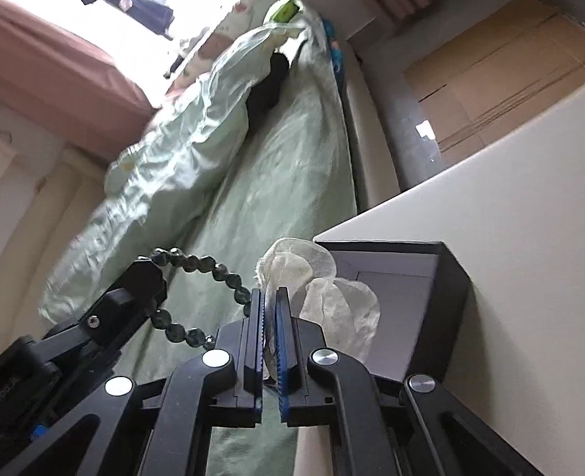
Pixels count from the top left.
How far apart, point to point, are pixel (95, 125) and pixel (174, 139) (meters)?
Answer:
1.133
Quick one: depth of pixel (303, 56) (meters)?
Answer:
0.708
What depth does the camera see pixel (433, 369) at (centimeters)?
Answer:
15.8
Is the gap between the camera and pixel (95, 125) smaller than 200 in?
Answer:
yes
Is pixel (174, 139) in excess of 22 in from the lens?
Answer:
yes
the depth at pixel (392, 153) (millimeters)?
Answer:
974
